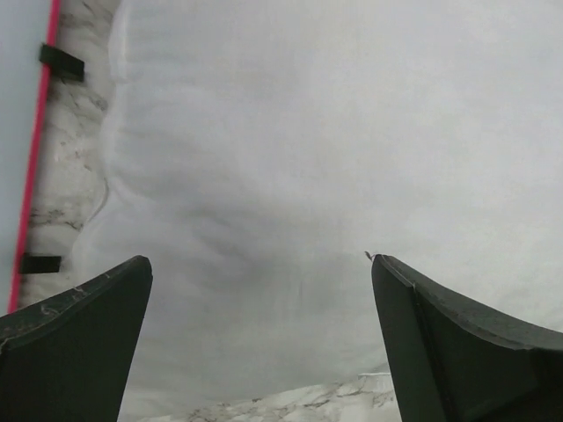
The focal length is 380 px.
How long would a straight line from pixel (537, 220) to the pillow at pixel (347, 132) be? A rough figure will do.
5 inches
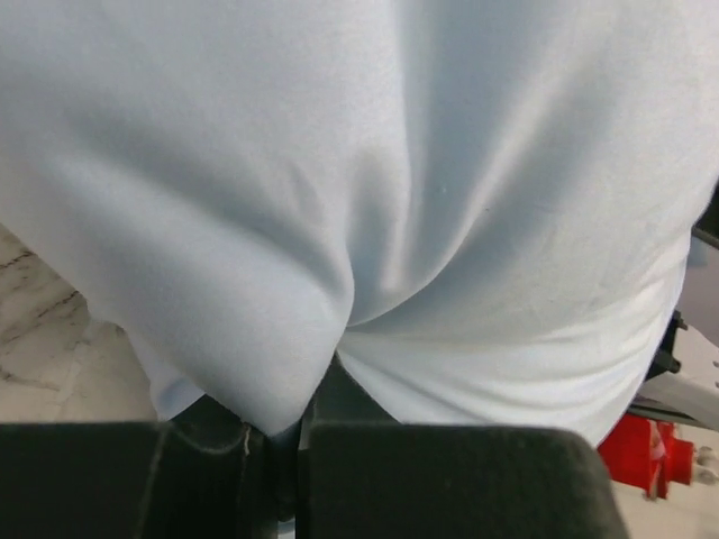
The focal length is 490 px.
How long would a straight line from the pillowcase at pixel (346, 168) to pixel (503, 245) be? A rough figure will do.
2 inches
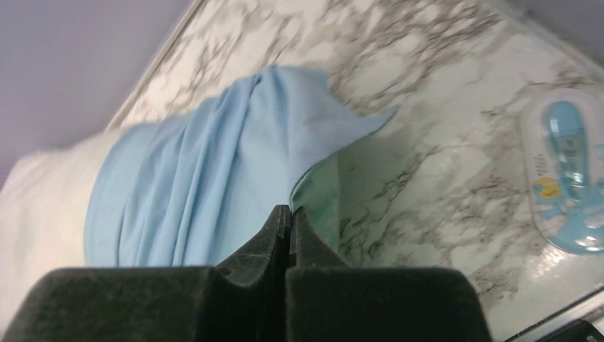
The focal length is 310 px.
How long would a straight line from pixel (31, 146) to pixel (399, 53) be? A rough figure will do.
30 inches
